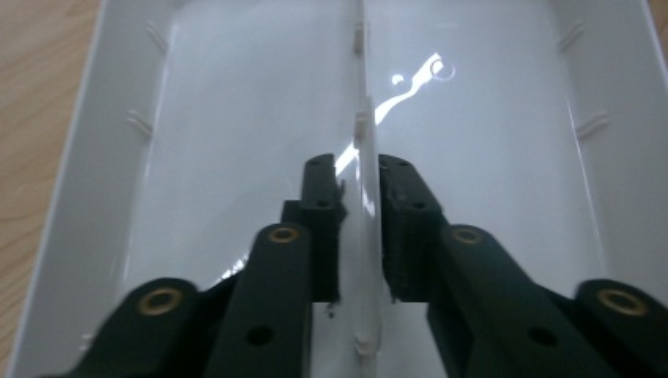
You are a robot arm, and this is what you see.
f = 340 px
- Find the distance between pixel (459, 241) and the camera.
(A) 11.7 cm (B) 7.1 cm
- B
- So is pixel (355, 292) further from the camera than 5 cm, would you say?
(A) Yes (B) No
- A
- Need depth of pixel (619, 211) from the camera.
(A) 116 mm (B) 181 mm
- A
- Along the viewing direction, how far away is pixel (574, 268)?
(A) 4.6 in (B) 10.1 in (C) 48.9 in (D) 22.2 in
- A
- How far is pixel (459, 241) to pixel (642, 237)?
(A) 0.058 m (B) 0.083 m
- B
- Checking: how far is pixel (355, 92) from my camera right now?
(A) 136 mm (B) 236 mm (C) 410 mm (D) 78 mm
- A
